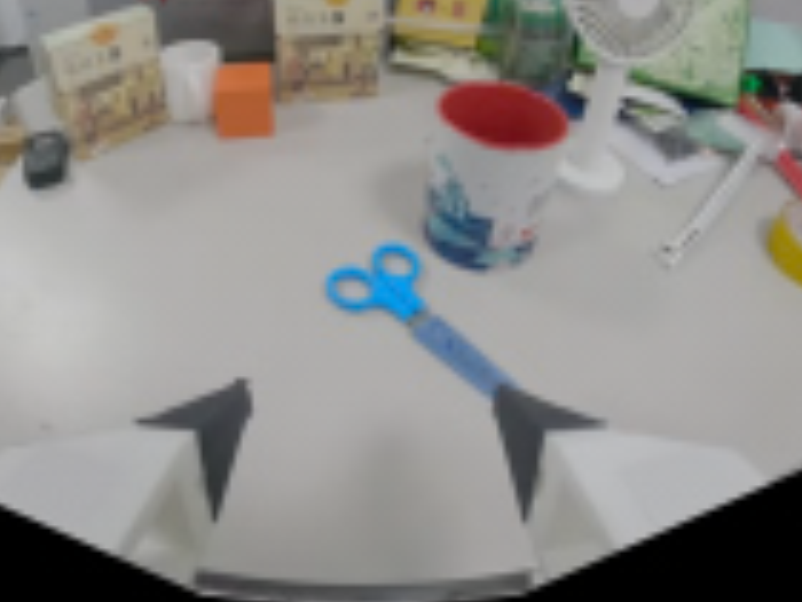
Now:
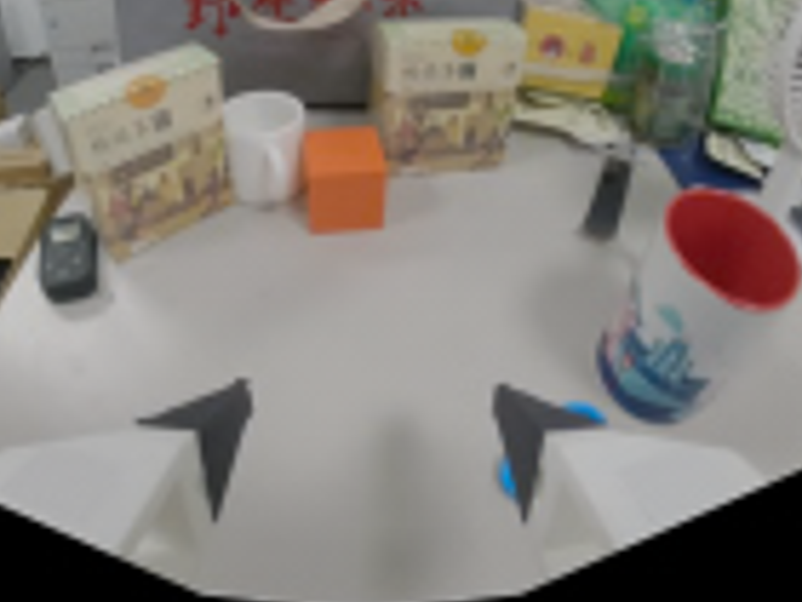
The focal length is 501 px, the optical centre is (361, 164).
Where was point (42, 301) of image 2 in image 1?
[23, 187]
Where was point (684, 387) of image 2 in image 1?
[472, 226]
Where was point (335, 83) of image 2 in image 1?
[249, 36]
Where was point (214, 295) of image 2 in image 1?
[146, 178]
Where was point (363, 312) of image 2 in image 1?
[248, 185]
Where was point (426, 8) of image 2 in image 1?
out of view
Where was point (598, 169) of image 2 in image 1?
hidden
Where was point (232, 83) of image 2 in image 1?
[168, 33]
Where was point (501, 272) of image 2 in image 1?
[357, 163]
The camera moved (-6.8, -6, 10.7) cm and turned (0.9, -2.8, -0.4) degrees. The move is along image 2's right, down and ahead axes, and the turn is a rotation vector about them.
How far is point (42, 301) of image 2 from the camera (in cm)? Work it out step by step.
Same point in image 1: (23, 187)
Lens distortion: too large to triangulate
Estimated depth ≈ 25.9 cm
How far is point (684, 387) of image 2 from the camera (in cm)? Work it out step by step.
Same point in image 1: (472, 226)
Lens distortion: too large to triangulate
Estimated depth ≈ 17.5 cm
